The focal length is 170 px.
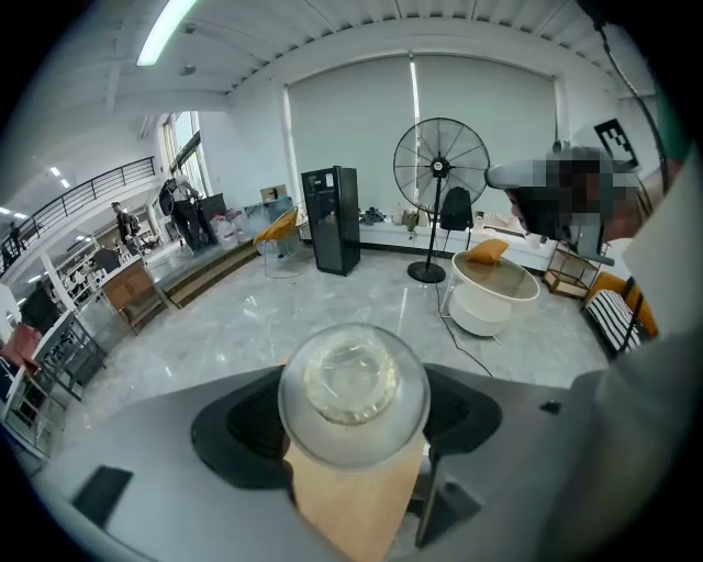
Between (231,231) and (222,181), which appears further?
(222,181)

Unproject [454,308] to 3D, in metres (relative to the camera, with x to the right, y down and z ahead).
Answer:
(0.773, 0.209, 1.112)

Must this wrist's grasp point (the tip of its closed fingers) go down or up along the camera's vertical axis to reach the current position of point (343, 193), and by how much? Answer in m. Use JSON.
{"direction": "up", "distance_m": 0.844}

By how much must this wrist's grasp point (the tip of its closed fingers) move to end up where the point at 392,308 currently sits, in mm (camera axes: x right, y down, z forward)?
(349, 183, 1254)

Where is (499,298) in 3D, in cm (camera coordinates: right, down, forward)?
(80.3, 9.2, 71.8)

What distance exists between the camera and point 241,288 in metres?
1.81

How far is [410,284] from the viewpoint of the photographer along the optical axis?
162.5 cm

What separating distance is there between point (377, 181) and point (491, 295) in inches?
76.24

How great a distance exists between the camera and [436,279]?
1.61m

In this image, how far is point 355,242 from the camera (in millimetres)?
1859

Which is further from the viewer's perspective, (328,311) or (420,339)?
(328,311)

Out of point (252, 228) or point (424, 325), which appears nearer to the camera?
point (424, 325)

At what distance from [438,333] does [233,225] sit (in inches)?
132.60

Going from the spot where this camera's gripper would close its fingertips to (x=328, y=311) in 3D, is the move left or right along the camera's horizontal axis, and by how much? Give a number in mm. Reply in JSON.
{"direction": "left", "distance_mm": 189}

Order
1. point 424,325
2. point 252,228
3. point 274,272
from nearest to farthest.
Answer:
point 424,325
point 274,272
point 252,228

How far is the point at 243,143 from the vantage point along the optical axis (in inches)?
82.81

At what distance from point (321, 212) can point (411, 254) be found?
1.34 m

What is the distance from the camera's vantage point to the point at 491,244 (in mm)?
963

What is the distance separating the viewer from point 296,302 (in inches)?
59.96

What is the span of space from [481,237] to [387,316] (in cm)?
161.0

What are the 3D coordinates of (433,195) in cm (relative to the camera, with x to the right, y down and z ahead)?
(75.0, -77.0, 131.5)

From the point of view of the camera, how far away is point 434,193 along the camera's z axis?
1290mm

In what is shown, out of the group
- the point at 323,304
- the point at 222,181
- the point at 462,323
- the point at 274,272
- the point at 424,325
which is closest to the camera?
the point at 462,323

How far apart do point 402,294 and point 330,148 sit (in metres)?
2.18

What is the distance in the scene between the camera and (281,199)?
2202 mm

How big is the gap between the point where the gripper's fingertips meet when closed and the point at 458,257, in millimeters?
1253

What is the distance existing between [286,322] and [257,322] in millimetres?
282
